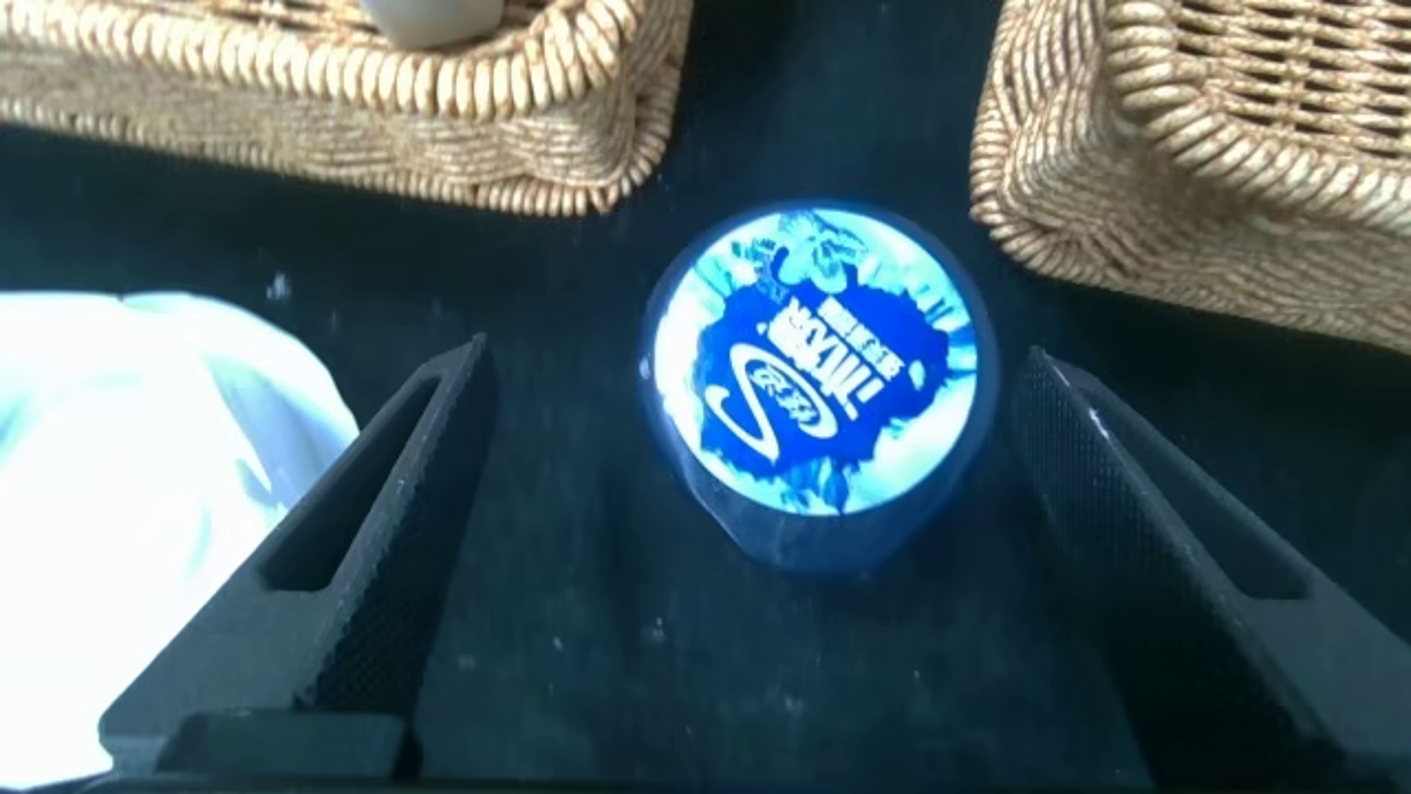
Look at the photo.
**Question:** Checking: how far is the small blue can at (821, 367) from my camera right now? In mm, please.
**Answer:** Approximately 87mm

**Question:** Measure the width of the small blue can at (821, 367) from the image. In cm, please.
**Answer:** Approximately 4.3cm

